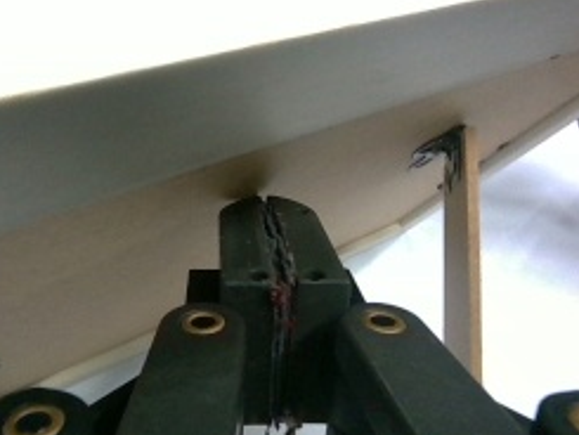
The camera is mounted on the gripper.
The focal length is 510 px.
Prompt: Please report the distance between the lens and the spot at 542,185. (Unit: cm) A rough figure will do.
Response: ~37 cm

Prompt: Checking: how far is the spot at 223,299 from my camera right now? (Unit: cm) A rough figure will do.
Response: ~8 cm

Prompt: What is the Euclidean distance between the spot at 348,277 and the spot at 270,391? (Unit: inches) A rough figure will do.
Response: ~1 in

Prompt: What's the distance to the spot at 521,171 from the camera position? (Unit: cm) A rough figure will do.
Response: ~38 cm

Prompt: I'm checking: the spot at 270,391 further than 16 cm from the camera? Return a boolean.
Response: False

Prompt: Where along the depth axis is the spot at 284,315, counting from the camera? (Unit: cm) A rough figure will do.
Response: ~8 cm

